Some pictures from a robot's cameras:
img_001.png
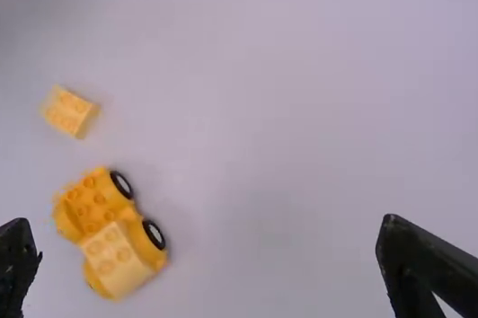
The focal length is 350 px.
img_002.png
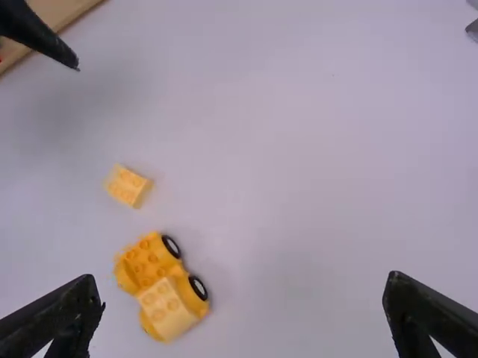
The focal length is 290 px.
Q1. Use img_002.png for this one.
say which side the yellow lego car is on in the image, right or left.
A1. Left

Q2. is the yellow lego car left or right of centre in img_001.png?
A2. Left

